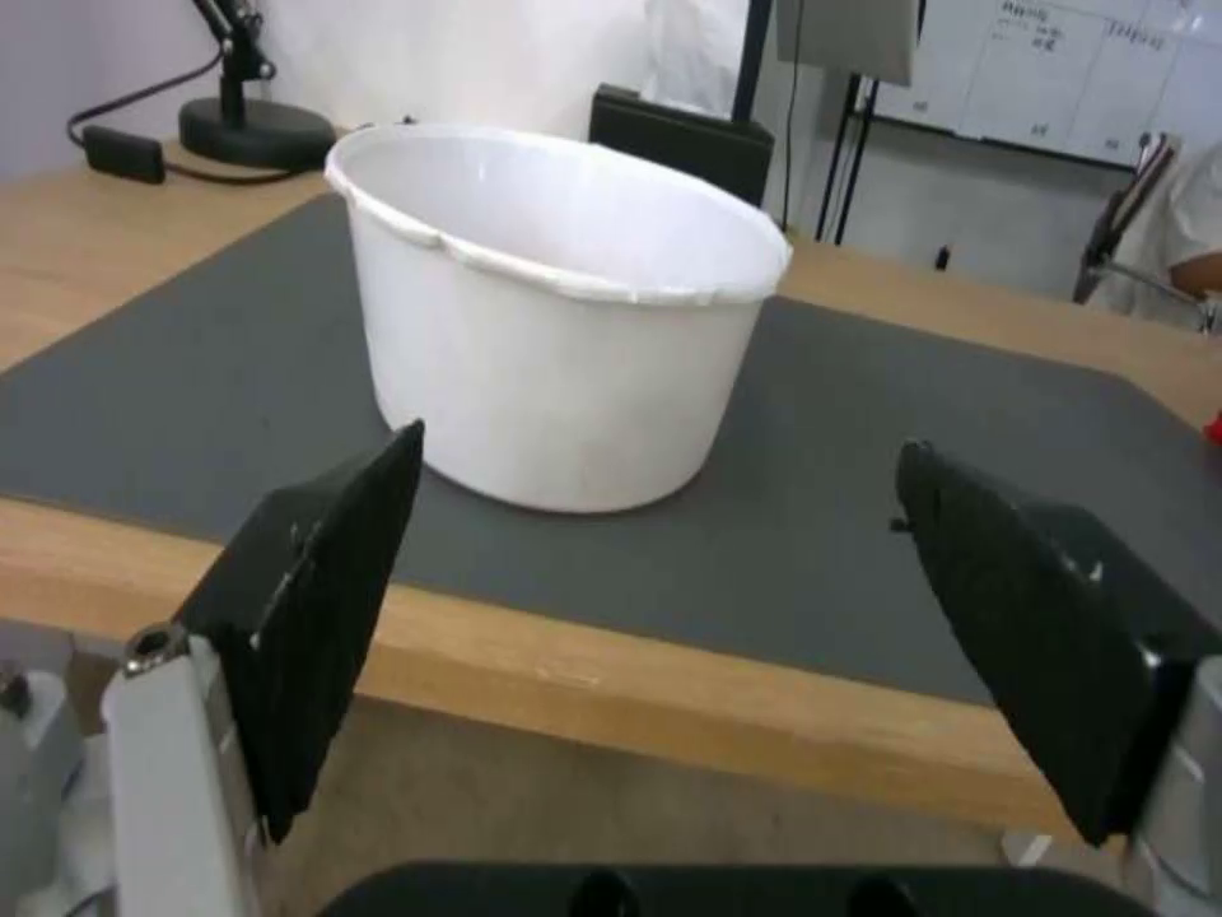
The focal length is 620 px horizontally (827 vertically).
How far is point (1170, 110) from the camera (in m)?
2.53
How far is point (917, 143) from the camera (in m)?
2.78
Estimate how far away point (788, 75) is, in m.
2.64
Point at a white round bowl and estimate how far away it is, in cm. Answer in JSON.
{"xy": [554, 312], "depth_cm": 23.1}
